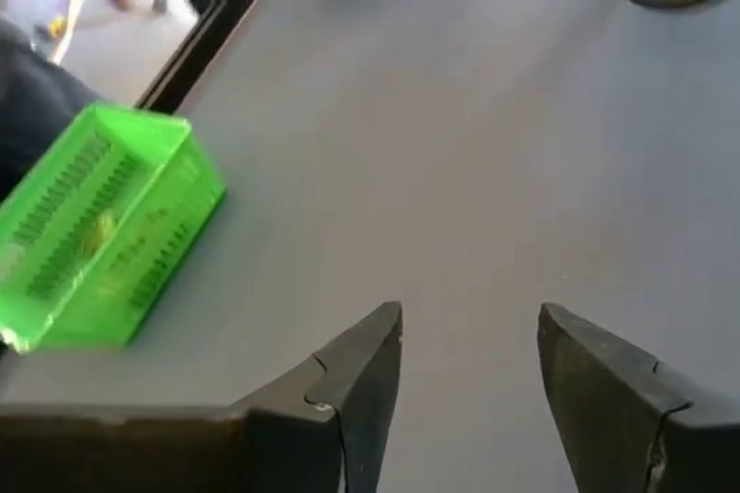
find the forward offset of the green basket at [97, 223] from the fingertips along the tool axis
Use a full sentence.
Answer: Measured along the approach axis, the fingertips are short of the green basket by 0.196 meters.
how much to nudge the hand left or right for the green basket
Use a full sentence.
Answer: Relative to the jaws, the side-to-side position of the green basket is 0.241 meters left.
